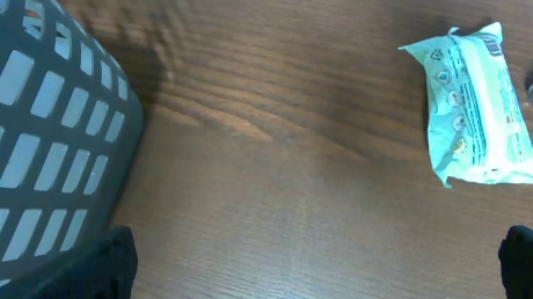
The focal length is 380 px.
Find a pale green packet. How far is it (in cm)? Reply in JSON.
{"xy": [481, 151], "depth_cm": 24.7}
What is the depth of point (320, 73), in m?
0.31
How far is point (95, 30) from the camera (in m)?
0.34
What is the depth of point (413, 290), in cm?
26.0
